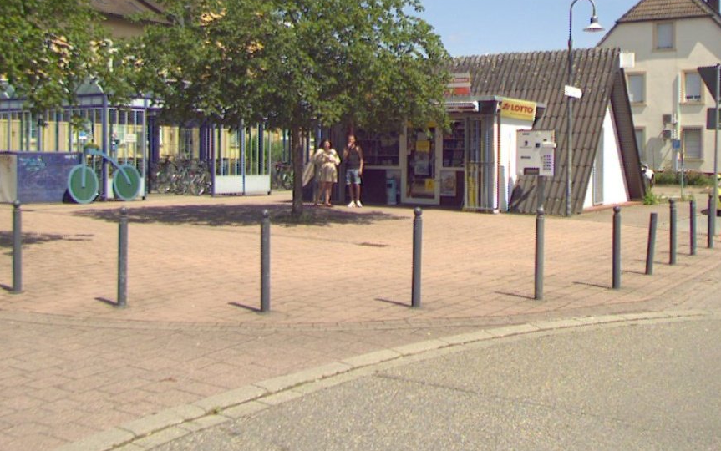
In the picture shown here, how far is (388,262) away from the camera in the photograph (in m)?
10.9

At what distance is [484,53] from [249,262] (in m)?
15.0

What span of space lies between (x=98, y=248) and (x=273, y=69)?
500cm

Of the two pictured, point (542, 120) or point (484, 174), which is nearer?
point (484, 174)

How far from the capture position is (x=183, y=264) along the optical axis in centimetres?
1030

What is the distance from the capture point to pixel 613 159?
74.3 ft

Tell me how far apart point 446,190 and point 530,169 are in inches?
107

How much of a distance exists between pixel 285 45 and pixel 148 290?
7207mm

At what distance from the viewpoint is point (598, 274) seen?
32.9 ft

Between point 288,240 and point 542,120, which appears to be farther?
point 542,120

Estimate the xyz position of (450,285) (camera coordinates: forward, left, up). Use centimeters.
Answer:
(891, -97, -60)

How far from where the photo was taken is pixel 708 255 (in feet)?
40.7

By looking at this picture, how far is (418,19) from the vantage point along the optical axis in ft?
53.0

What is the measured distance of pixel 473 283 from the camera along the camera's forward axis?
29.7 feet

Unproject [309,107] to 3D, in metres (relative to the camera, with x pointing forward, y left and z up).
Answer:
(15.95, 0.98, 2.21)

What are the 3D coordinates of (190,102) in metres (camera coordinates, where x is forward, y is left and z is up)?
(16.83, 3.46, 2.42)

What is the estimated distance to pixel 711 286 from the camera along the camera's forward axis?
367 inches

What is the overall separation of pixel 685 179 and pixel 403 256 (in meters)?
33.4

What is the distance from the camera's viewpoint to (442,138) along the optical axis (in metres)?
21.2

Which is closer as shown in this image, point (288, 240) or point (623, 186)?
point (288, 240)

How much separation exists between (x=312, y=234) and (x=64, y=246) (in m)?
4.50

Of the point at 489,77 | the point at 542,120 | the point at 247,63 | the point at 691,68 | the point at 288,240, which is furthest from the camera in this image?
the point at 691,68

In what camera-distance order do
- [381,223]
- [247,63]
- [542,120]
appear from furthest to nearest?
1. [542,120]
2. [381,223]
3. [247,63]
